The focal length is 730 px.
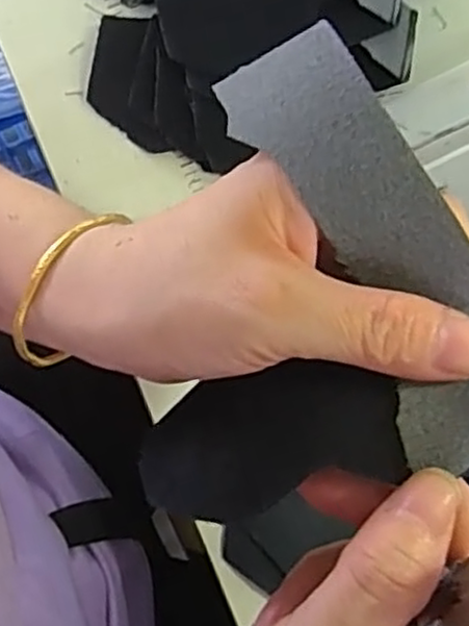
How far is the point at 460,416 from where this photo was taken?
0.189 metres

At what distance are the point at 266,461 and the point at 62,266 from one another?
8.3cm

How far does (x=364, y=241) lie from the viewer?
19.6cm

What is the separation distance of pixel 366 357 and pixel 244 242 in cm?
4.3

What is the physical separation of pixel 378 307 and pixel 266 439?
4.9 centimetres

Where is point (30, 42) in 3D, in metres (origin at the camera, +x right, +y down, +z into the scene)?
(-0.107, -0.143, 0.376)

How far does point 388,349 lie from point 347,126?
0.189 feet

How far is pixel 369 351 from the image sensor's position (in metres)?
0.184

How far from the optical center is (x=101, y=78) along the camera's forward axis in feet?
1.190

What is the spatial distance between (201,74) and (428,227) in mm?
196

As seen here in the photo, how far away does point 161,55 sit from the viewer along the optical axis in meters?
0.356

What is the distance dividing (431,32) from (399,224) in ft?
0.768

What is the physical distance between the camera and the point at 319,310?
0.598ft

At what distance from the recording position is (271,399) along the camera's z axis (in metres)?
0.206

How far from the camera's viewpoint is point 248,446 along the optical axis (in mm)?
204

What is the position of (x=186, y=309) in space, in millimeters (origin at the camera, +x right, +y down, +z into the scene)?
(-13, -1, 189)

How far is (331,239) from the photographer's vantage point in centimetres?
19.7

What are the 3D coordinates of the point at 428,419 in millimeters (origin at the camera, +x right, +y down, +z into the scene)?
(50, 27, 191)
